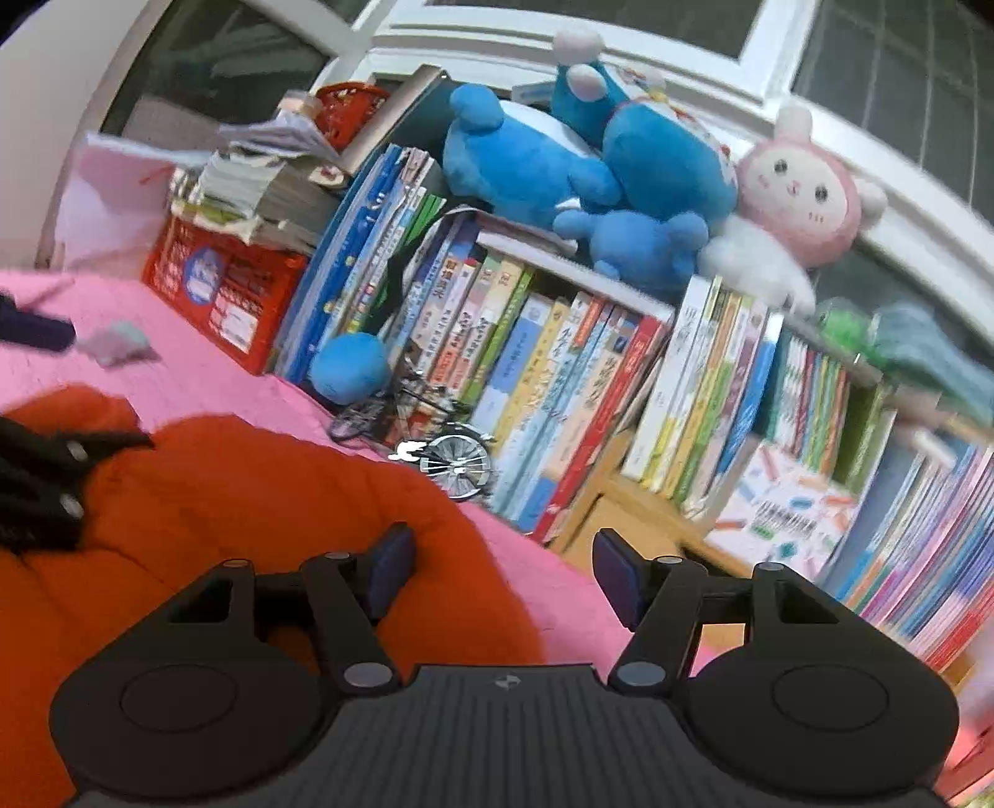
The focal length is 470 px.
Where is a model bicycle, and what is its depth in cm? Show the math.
Pixel: (443, 447)
Opposite edges: (375, 394), (474, 495)
Apparent size = sqrt((474 - 375)^2 + (495 - 394)^2) = 141 px
Real size ≈ 13.3 cm
Depth = focal length * real size / apparent size = 470 * 13.3 / 141 = 44.3 cm
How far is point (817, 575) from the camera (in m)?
0.316
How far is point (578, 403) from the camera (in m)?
0.411
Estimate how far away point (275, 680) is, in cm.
5.1
